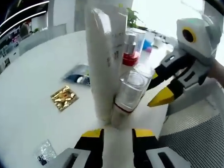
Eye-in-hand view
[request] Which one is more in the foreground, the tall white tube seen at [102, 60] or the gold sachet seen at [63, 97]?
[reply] Looks like the tall white tube.
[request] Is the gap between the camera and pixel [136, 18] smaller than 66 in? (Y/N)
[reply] Y
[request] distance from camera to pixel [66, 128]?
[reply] Somewhere near 149 mm.
